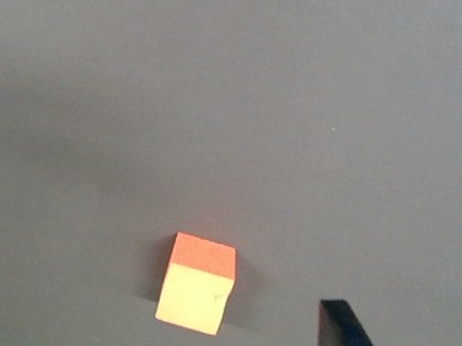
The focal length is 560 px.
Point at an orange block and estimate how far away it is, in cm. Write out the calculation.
Pixel: (202, 265)
Opposite edges: (186, 328), (209, 242)
Span in pixels = √((209 - 186)² + (328 - 242)²) = 89 px
Actual span ≈ 8.3 cm
Depth = focal length × actual span / span in pixels = 560 × 8.3 / 89 = 52.2 cm
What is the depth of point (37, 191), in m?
0.566
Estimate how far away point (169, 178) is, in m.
0.550
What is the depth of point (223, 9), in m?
0.504
